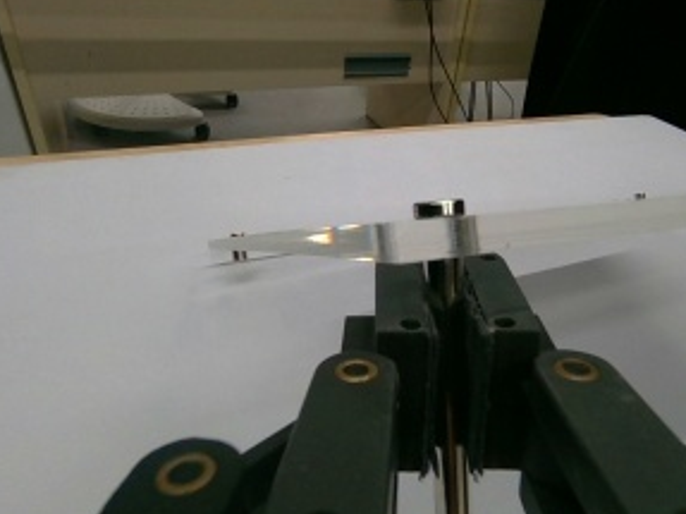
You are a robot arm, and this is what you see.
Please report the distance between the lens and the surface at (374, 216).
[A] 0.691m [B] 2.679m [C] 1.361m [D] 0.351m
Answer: D
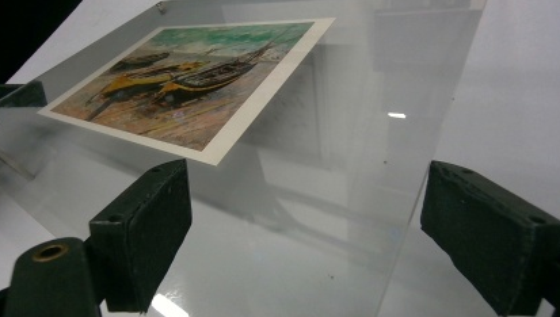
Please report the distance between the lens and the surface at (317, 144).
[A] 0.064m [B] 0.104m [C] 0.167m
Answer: C
